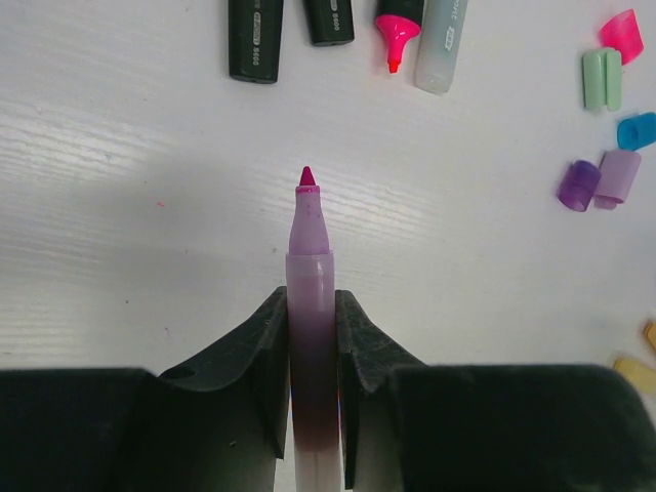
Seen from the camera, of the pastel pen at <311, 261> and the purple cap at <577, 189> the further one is the purple cap.
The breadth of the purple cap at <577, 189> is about 2.3 cm.
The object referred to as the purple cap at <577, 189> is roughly 3.5 cm long.
